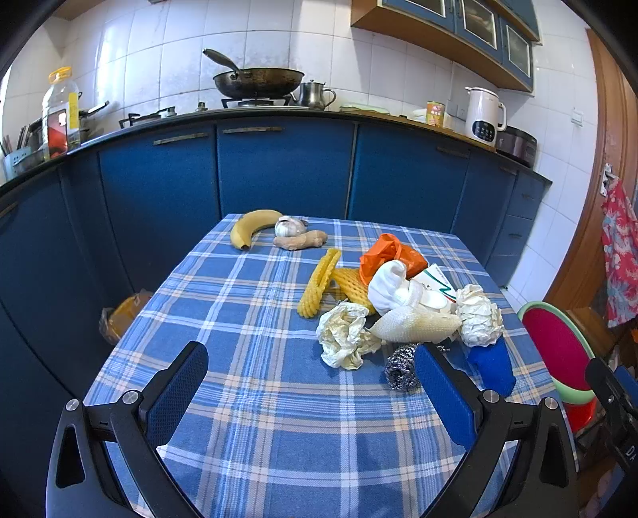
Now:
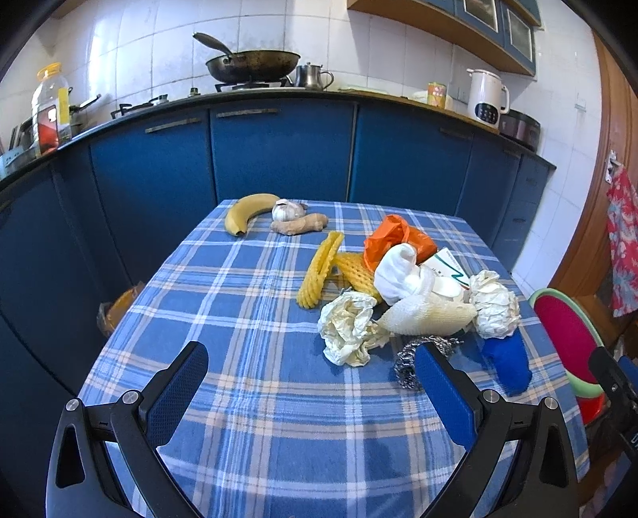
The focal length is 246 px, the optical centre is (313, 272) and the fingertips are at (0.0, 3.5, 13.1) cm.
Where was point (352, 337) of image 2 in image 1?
[347, 343]
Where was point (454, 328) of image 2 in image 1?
[440, 337]
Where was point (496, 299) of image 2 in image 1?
[479, 310]
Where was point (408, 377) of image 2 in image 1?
[397, 379]
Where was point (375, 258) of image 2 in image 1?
[369, 273]
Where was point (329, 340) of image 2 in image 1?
[326, 346]
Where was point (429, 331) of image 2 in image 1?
[417, 339]
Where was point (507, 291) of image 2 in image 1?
[490, 303]
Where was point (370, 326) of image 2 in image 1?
[363, 333]
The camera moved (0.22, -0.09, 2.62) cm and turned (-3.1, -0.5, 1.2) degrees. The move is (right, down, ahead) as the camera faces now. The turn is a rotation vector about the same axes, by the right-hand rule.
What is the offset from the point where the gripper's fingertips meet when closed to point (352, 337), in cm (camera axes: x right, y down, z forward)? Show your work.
Match in image 1: (347, 343)
Lens distortion: small
Corrected for the turn = (347, 343) rotated by (3.1, 0.5, -1.2) degrees = (350, 328)
Parallax in y = 328 − 337 = -9 px, too small to triangulate
Depth ≈ 18.9 cm
Right of the camera ≈ 3.1 cm
Down from the camera ≈ 5.2 cm
From the fingertips = (right, down, depth) − fingertips = (3.1, 5.2, 18.9) − (0.0, 3.5, 13.1) = (3.1, 1.7, 5.8) cm
Would closing now pinch that exact spot? no
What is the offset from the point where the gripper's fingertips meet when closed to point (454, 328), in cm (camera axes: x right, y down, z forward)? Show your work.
Match in image 1: (440, 337)
Lens distortion: too large to triangulate
Depth ≈ 18.9 cm
Right of the camera ≈ 12.5 cm
Down from the camera ≈ 5.0 cm
From the fingertips = (right, down, depth) − fingertips = (12.5, 5.0, 18.9) − (0.0, 3.5, 13.1) = (12.5, 1.5, 5.8) cm
Would closing now pinch that exact spot? no
